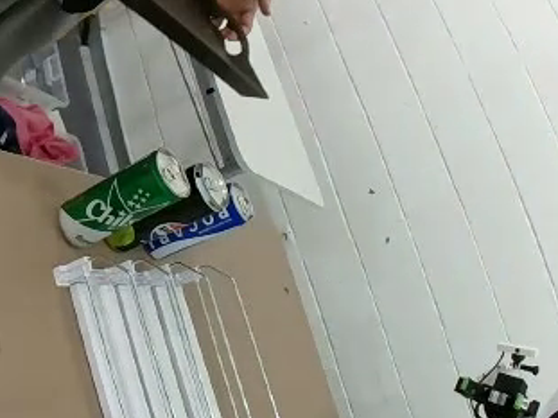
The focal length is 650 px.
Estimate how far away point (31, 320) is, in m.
0.542
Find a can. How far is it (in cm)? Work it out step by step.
Location: (155, 182)
Edges: (110, 176), (133, 221)
Apparent size = sqrt((133 - 110)**2 + (221 - 176)**2) = 51 px
Physical size ~ 4.7 cm
Distance = focal length * physical size / apparent size = 650 * 4.7 / 51 = 59.9 cm
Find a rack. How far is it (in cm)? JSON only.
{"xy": [158, 334], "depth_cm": 71.3}
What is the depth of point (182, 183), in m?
0.602
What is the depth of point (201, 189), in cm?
64.0
